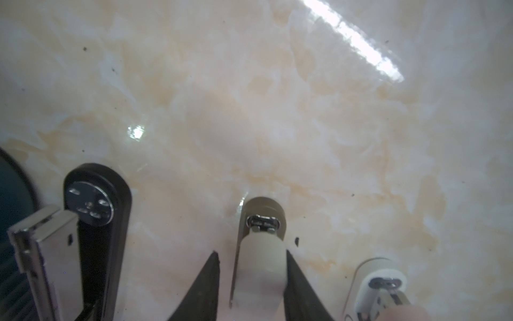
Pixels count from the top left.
Name the object, the long black stapler @ (97,205) or the small beige stapler @ (262,250), that is closer to the gripper's fingertips.
Answer:
small beige stapler
Does sliding the small beige stapler @ (262,250) across to the small pink-and-white stapler @ (384,280) bring it closer to the camera or take it farther from the camera?
Answer:
farther
In this photo, which way must the small pink-and-white stapler @ (384,280) travel vertically to reach the long black stapler @ (97,205): up or down?
Answer:
up
To bring the small beige stapler @ (262,250) to the small pink-and-white stapler @ (384,280), should the robot move it toward the left or the right side of the image?
Answer:
right
